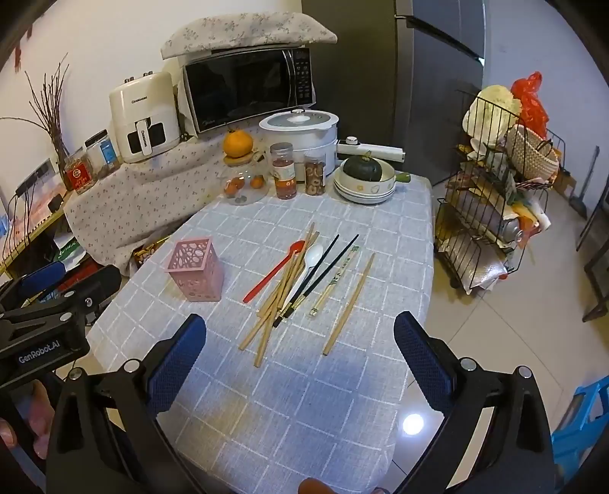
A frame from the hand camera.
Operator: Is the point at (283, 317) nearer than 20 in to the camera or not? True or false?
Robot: True.
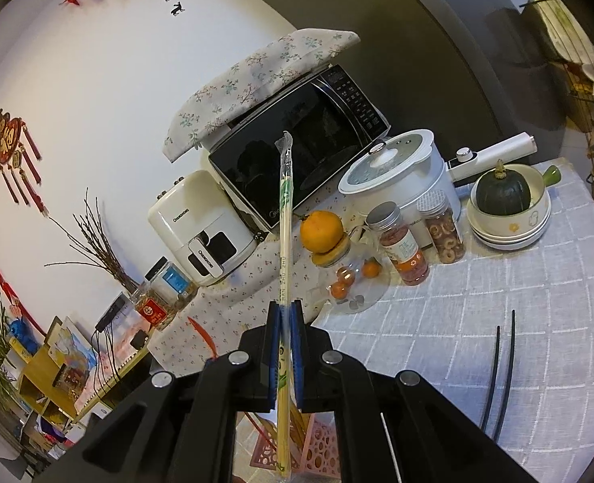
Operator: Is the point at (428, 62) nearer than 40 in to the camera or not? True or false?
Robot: True.
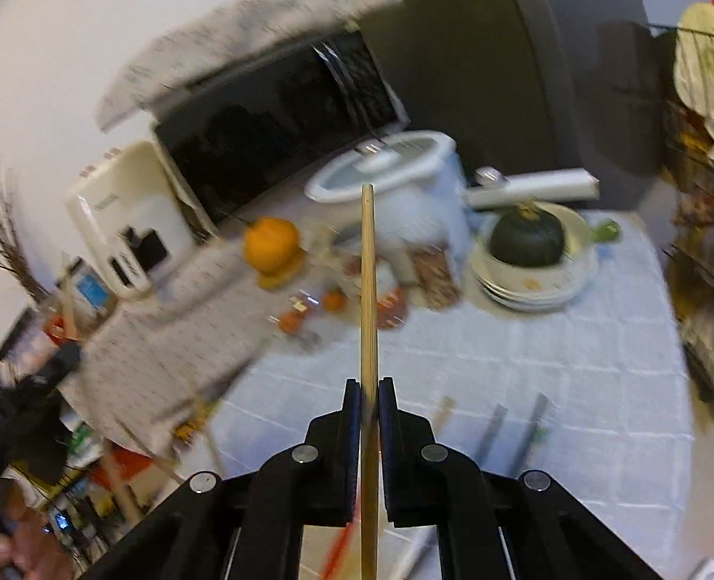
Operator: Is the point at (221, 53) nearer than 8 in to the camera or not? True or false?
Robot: False.
